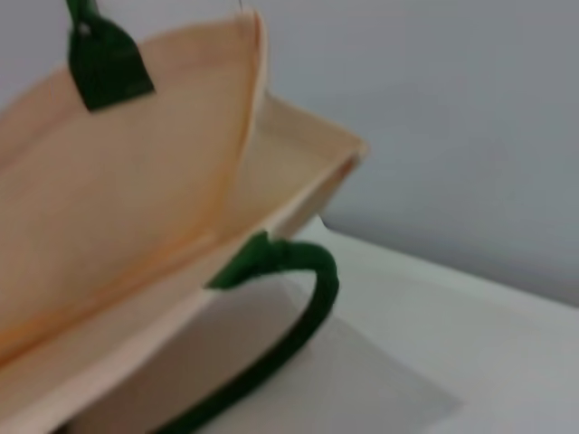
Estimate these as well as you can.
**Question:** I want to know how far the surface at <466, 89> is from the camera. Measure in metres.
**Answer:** Approx. 0.382m

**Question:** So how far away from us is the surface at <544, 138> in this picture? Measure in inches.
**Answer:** Approx. 14.4in

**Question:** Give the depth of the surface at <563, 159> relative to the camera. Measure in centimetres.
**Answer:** Approx. 36.5cm

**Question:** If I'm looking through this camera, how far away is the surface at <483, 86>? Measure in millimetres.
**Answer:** Approx. 374mm

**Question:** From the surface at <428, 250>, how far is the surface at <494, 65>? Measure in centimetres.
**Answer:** Approx. 17.6cm

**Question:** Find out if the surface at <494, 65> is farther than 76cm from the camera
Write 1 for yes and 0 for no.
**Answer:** 0

